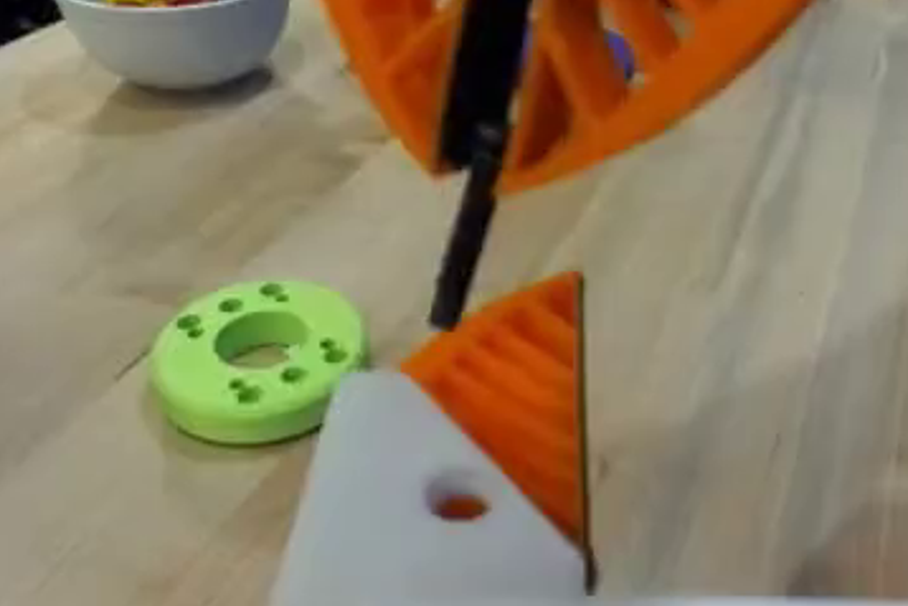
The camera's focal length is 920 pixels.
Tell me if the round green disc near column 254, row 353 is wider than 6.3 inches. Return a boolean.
false
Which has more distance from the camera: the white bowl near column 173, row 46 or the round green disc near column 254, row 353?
the white bowl
